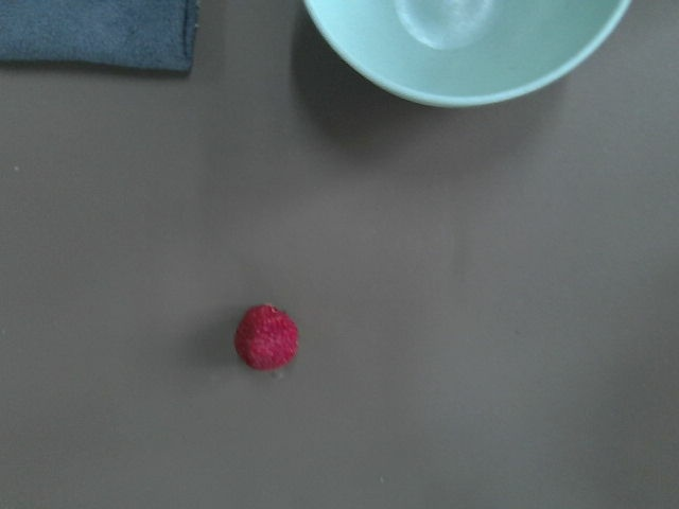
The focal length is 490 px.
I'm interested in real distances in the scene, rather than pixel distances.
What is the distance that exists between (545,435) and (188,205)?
8.60 inches

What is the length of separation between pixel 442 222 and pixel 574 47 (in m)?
0.094

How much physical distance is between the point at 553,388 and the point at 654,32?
0.586ft

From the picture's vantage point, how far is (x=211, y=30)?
254mm

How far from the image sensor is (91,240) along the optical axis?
0.266 meters

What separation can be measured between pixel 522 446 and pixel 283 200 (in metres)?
0.175

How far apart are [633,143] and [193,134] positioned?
0.720 ft

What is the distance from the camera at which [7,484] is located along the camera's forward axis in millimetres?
279

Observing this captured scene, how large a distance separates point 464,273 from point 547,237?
44mm

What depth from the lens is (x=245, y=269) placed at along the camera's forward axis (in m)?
0.258

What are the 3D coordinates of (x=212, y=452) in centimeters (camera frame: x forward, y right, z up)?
(26.5, -6.9, -10.8)

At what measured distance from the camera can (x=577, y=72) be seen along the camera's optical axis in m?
0.236

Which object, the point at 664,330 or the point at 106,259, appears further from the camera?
the point at 106,259

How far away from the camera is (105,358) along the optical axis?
26.9cm

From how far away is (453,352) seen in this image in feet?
0.819

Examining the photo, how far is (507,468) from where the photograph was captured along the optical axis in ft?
0.819

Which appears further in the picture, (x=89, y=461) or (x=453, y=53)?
(x=89, y=461)

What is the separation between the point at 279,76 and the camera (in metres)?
0.251

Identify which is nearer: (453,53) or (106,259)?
(453,53)

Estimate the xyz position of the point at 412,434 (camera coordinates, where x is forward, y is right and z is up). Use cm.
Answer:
(25.4, 3.7, -9.4)

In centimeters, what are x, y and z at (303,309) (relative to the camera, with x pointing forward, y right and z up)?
(25.6, -1.9, -2.9)
